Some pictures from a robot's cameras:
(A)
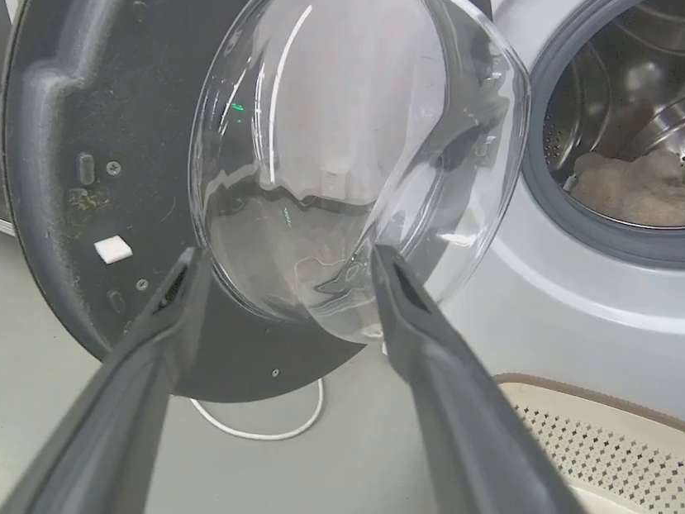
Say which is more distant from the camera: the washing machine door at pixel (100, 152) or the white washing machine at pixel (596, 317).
The white washing machine

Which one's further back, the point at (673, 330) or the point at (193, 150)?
The point at (673, 330)

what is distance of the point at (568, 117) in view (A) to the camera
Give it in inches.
Roughly 31.9 in

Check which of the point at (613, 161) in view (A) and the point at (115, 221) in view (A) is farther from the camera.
The point at (613, 161) in view (A)

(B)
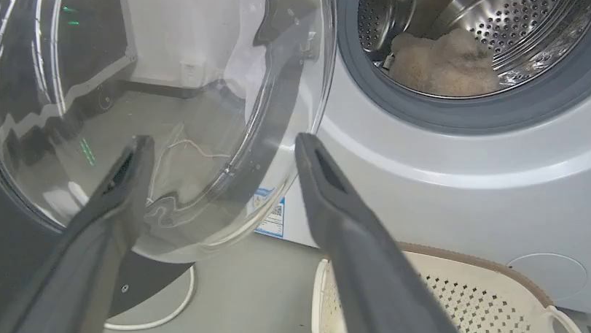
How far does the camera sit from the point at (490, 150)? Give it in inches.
Roughly 21.6 in

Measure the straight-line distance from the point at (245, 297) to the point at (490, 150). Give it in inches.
Roughly 18.2 in

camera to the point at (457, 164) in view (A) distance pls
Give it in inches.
Roughly 13.1 in

